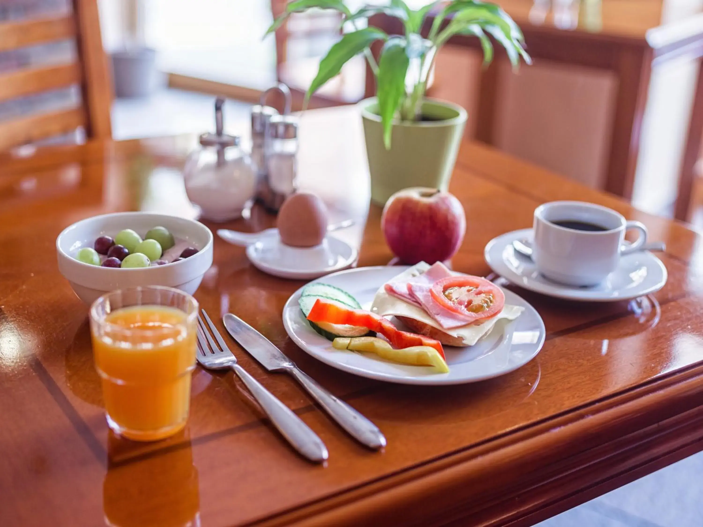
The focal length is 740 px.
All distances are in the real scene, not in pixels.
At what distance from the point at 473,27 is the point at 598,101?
175cm

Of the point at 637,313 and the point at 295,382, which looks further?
the point at 637,313

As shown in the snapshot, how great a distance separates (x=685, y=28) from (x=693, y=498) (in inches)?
52.0

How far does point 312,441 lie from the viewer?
57 centimetres

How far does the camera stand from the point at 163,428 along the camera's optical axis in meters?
0.58

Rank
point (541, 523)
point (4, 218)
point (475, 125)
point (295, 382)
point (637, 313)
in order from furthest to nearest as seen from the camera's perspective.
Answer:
1. point (475, 125)
2. point (541, 523)
3. point (4, 218)
4. point (637, 313)
5. point (295, 382)

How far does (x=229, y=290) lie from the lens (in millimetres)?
843

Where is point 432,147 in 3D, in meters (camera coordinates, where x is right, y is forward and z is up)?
(0.12, 1.10, 0.17)

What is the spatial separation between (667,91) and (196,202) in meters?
2.40

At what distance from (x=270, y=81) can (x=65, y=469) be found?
155 inches

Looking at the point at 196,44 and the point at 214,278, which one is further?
the point at 196,44

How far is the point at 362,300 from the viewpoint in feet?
2.63

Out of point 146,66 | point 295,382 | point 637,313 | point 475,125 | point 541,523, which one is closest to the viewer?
point 295,382

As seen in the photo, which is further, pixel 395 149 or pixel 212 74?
pixel 212 74

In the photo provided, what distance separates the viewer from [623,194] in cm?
191

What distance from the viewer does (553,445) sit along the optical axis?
0.61m

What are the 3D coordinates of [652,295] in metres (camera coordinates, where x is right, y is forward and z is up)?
(0.35, 0.87, -0.04)

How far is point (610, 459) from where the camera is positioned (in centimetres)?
67

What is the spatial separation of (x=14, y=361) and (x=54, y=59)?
1.27 meters

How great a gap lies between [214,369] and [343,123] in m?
0.92

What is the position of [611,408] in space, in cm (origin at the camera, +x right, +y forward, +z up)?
(23, 65, -13)

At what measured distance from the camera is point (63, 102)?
2.06 meters

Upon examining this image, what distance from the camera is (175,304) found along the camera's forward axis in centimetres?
60
